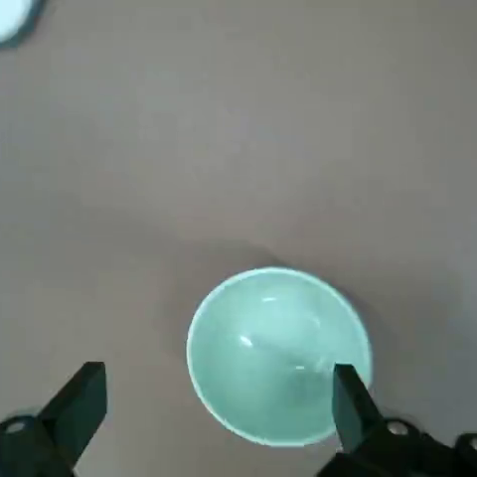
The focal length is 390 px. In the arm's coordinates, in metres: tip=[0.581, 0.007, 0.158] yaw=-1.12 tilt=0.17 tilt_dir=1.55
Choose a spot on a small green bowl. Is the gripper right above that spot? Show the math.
Small green bowl: at (270, 333)
Going straight down, the gripper lands at: (263, 299)
Error right in the picture ≈ 0.005 m
Error up in the picture ≈ -0.028 m
Picture right, in the arm's axes = (cos(yaw), sin(yaw)) = (cos(-1.12), sin(-1.12)) = (0.436, -0.900)
Picture up, in the arm's axes = (-sin(yaw), cos(yaw)) = (0.900, 0.436)
Move = error right * picture right + error up * picture up = 0.005 * (0.436, -0.900) + (-0.028) * (0.900, 0.436) = (-0.023, -0.017) m
Target = tip + move = (0.581, 0.007) + (-0.023, -0.017) = (0.558, -0.010) m
Distance to move = sqrt((-0.023)^2 + (-0.017)^2) = 0.029 m
Lined up (within 0.02 m)? 0.029 >= 0.02, so no
